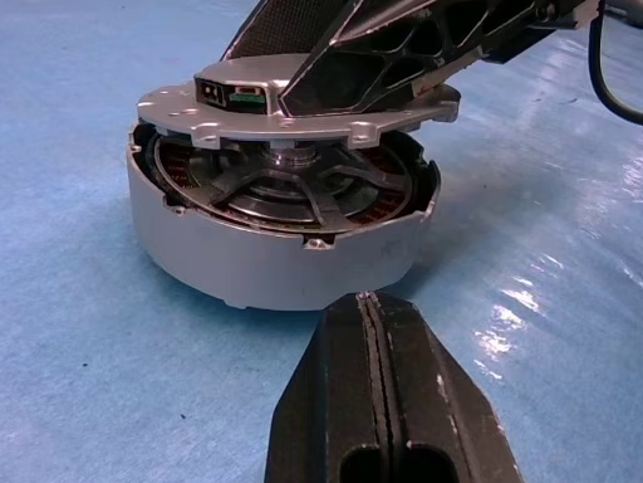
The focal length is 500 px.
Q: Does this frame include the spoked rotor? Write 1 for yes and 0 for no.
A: 1
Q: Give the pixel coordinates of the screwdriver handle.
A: I don't see a screwdriver handle.
